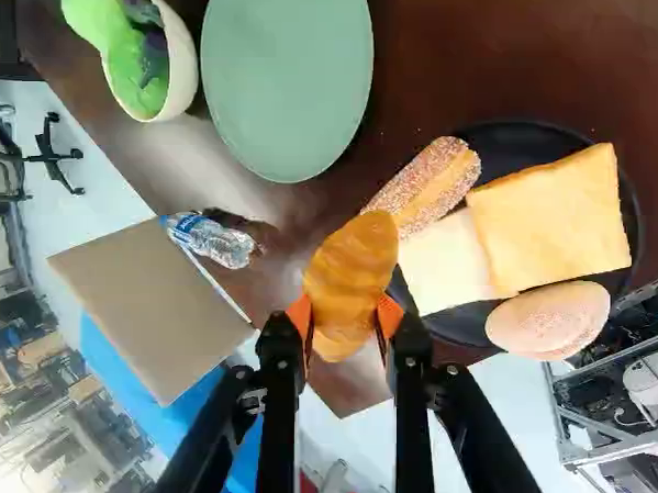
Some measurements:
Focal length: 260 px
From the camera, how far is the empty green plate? 345 mm
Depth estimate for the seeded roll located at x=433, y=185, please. 239 mm
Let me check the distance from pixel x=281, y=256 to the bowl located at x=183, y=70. 285 mm
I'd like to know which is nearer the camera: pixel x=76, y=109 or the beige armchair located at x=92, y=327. Not in frame
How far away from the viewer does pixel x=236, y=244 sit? 436 mm
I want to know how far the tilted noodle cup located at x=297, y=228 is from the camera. Tilted noodle cup not visible
